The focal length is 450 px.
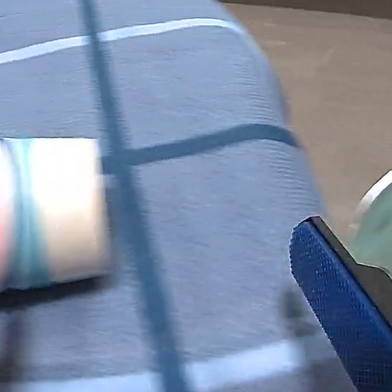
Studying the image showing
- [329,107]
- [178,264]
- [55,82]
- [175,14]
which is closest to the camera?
[178,264]

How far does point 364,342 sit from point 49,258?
9.8cm

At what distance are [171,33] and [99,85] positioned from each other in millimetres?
62

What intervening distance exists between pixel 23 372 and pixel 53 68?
0.176 m

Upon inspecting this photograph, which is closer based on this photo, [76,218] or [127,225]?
[76,218]

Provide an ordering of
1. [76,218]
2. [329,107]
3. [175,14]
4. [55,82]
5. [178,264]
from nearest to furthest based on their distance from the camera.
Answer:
[76,218]
[178,264]
[55,82]
[175,14]
[329,107]

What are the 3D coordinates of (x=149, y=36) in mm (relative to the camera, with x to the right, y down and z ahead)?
(-27, -98, 262)

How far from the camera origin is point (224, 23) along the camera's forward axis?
275mm

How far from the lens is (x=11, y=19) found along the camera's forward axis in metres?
0.278

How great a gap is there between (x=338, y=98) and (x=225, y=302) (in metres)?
0.878

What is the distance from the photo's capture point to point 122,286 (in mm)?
166

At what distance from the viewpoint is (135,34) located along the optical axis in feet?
0.864

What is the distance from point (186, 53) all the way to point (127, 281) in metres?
0.143

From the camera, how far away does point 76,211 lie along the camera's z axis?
137mm

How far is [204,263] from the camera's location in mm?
172

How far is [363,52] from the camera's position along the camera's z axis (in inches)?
40.92

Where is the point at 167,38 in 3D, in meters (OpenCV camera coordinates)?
(-0.016, -0.095, 0.260)

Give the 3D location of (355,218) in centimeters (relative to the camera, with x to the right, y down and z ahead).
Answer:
(10.7, 1.9, 28.7)

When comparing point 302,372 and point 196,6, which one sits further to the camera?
point 196,6

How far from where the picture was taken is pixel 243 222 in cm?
18.2

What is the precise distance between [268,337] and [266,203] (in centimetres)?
5.9

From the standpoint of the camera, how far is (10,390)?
0.138 metres
